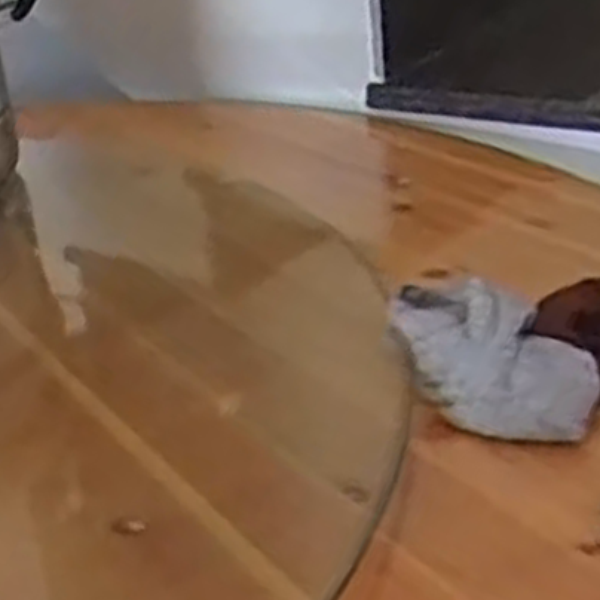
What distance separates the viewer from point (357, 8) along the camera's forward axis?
117.2cm

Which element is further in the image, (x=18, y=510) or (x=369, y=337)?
(x=369, y=337)

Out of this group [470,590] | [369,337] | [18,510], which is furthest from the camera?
[369,337]

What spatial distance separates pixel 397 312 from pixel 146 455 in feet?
0.620

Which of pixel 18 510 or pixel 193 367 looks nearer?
pixel 18 510

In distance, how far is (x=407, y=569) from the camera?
0.571m

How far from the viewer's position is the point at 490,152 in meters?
1.066

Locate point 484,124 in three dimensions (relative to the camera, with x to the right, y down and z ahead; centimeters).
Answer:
(17.1, -16.5, 112.5)

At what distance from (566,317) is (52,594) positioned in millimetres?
343

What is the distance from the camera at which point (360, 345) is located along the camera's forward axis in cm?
75.9

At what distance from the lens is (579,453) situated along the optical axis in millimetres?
645

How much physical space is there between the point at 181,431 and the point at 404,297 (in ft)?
0.554

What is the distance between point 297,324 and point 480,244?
0.614ft

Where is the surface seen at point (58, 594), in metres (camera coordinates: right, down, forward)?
(-0.122, 0.149, 0.568)

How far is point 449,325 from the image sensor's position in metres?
0.705

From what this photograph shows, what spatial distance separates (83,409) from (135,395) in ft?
0.119

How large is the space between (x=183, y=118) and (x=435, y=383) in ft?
2.050

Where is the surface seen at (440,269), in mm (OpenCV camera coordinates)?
(103, -22, 880)

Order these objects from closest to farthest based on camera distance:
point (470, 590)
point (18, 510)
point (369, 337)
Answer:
point (470, 590), point (18, 510), point (369, 337)

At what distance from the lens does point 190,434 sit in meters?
0.696

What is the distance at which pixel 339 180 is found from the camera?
3.662ft

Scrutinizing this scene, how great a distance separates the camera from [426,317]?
2.371 feet

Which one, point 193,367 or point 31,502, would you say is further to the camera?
point 193,367
